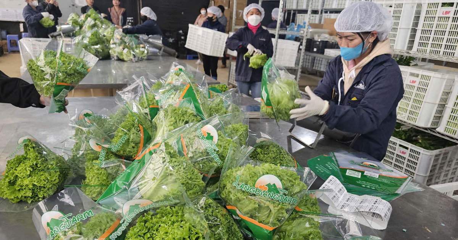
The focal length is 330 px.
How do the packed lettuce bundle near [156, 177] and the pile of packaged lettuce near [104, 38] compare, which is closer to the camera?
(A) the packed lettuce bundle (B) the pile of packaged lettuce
(A)
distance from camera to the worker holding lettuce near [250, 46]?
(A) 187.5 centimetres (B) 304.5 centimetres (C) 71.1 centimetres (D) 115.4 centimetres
(B)
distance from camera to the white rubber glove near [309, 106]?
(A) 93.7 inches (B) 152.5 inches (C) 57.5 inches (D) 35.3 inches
(C)
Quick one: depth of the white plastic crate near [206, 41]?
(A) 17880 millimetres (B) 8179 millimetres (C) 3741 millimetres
(C)
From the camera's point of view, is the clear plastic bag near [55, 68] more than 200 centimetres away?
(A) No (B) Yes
(A)
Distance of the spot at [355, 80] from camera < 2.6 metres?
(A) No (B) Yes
(B)
